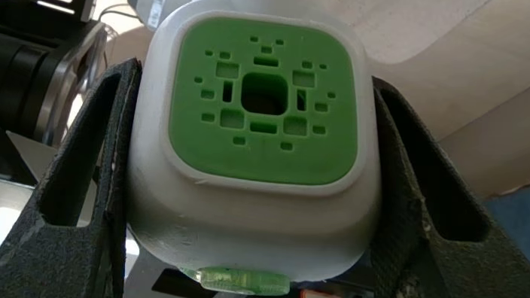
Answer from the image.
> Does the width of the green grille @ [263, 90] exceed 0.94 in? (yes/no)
yes
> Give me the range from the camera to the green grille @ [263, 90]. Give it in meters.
0.107
